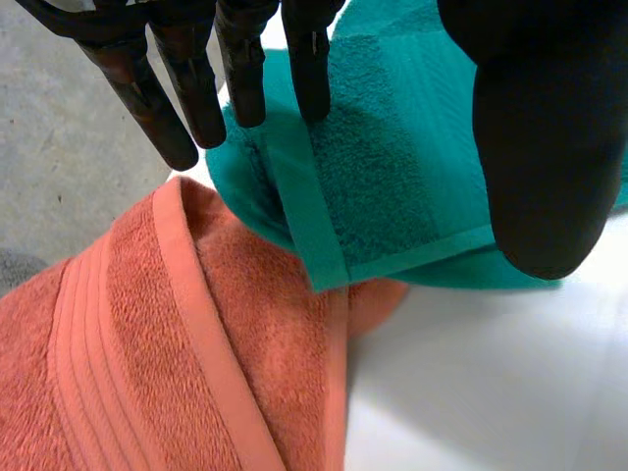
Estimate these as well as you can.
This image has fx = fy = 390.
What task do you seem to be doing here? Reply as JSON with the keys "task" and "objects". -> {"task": "handling towels, perhaps to fold or sort them", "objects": ["green towel", "orange towel"]}
Can you tell how far the spot at (86, 146) is from the camera? -> 49.3 cm
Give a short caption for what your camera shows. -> Black robot hand over two colourful towels
What is the range offset of the spot at (240, 200) behind the spot at (469, 398)? -> 2.2 cm
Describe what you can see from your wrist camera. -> My black fingers reach in from the top of the view, over a teal-green towel. An orange towel lies beside it at the lower left, partly under the green one. Both are on a smooth white surface, with a speckled grey surface beyond its edge.
what is distance of the orange towel at (147, 343) to the camera -> 16.3 cm
Depth to the spot at (29, 29), please. -> 44.3 cm
